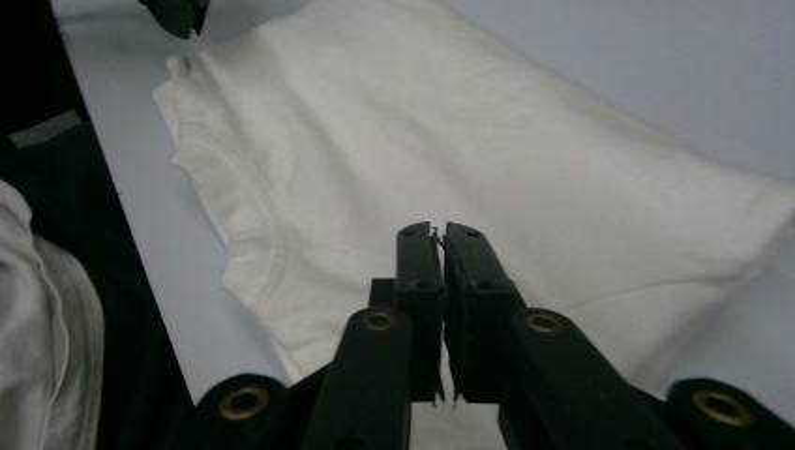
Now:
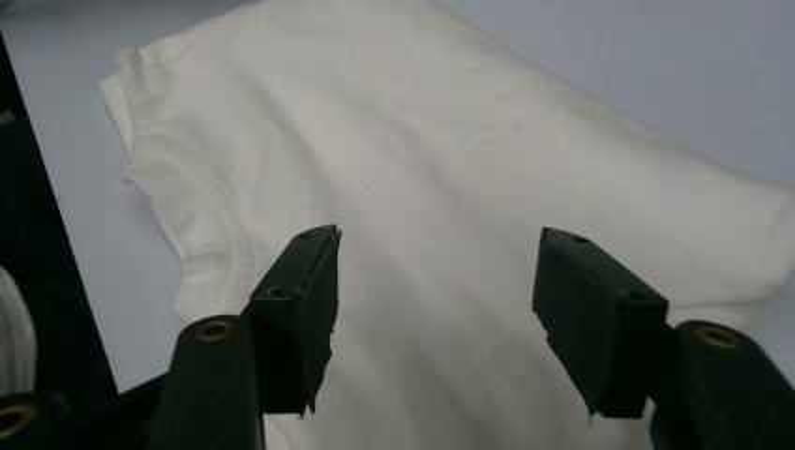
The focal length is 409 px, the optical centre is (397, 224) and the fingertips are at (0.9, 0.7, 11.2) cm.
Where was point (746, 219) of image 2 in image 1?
[725, 205]
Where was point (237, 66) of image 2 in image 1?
[272, 72]
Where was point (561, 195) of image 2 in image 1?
[560, 186]
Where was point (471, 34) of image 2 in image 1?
[484, 39]
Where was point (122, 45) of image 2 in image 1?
[172, 55]
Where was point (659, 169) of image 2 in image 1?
[649, 161]
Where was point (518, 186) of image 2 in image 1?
[522, 178]
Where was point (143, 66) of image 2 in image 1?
[190, 72]
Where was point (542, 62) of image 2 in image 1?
[549, 64]
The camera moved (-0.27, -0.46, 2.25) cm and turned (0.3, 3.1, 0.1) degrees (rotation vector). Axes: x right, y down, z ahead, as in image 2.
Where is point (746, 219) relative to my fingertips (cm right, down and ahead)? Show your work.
Match in image 1: (725, 205)
Lens distortion: small
With the camera's turn undone = (725, 205) rotated by (-0.3, -3.1, -0.1) degrees = (690, 207)
Shift in x = 690 - 746 = -56 px
Pixels from centre = 690 - 397 = 293 px
Depth = (focal length * move right - pixels from centre * move ahead) / shift = (409 * (-0.27) - 293 * 2.25) / (-56) = (-110.43 - 659.25) / (-56) = -769.68 / (-56) = 13.7 cm
Right of the camera = (x - centre x) * depth / focal length = (746 - 397) * 13.7 / 409 = 11.7 cm
Down from the camera = (y - centre y) * depth / focal length = (219 - 224) * 13.7 / 409 = -0.2 cm
Offset = (right, down, depth) - fingertips = (11.7, -0.2, 13.7) - (0.9, 0.7, 11.2) = (10.8, -0.9, 2.5) cm
Between the fingers? no
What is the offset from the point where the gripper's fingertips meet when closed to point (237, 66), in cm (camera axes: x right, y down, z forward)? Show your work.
Match in image 1: (272, 72)
Lens distortion: small
With the camera's turn undone = (272, 72) rotated by (-0.3, -3.1, -0.1) degrees = (247, 72)
Shift in x = 247 - 237 = 10 px
Pixels from centre = 247 - 397 = -150 px
Depth = (focal length * move right - pixels from centre * move ahead) / shift = (409 * (-0.27) - (-150) * 2.25) / 10 = (-110.43 - (-337.5)) / 10 = 227.07 / 10 = 22.7 cm
Right of the camera = (x - centre x) * depth / focal length = (237 - 397) * 22.7 / 409 = -8.9 cm
Down from the camera = (y - centre y) * depth / focal length = (66 - 224) * 22.7 / 409 = -8.8 cm
Offset = (right, down, depth) - fingertips = (-8.9, -8.8, 22.7) - (0.9, 0.7, 11.2) = (-9.8, -9.5, 11.5) cm
Between the fingers? no
